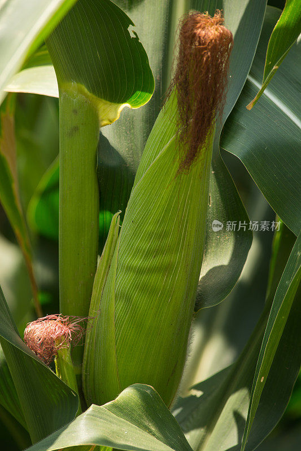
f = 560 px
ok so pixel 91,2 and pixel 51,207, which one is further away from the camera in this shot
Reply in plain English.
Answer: Pixel 51,207 is more distant.
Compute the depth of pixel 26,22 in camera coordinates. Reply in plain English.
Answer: It's 206 mm away.
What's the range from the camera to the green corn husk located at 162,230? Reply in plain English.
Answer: The green corn husk located at 162,230 sits about 354 mm away.
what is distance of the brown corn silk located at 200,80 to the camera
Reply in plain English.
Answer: Roughly 322 mm.
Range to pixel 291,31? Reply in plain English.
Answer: I'd say 319 mm.
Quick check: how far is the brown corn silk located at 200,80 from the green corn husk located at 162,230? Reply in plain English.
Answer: Just about 95 mm.
